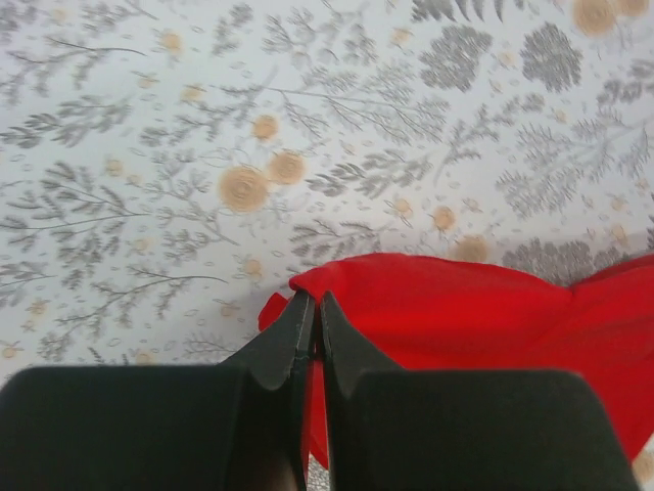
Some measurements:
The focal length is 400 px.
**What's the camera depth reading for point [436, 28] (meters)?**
0.353

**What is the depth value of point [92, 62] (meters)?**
0.330

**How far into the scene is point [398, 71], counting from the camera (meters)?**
0.350

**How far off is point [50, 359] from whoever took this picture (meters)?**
0.322

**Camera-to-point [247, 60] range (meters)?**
0.340

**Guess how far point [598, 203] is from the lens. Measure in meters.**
0.361

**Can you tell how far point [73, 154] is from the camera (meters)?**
0.327

